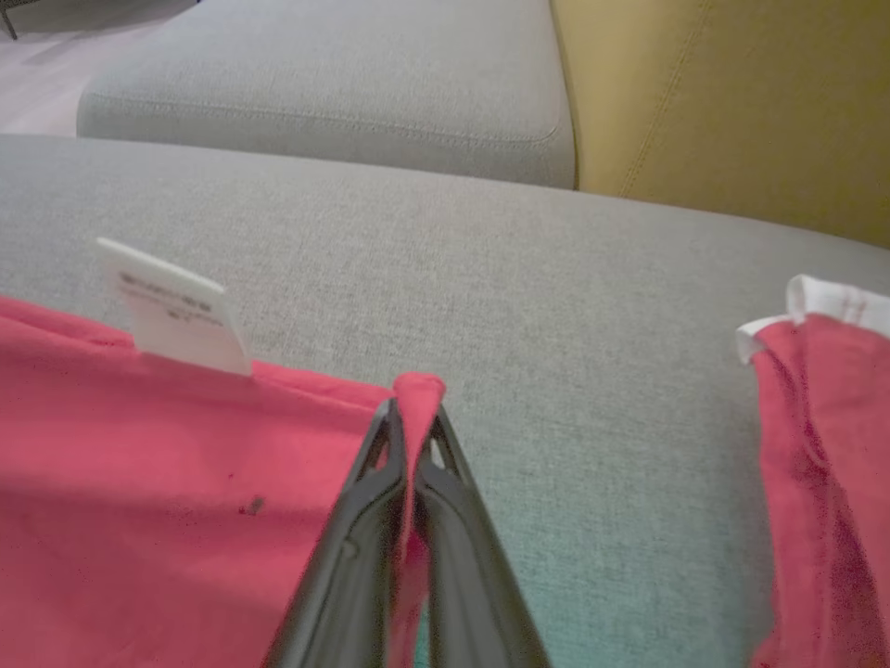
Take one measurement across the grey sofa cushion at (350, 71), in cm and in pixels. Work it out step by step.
Physical span ≈ 49.1 cm
Endpoints: (134, 48), (564, 95)
Span in the image = sqrt((564 - 134)^2 + (95 - 48)^2) = 433 px
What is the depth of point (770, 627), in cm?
13.4
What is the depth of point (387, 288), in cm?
21.4
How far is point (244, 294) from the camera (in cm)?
20.5
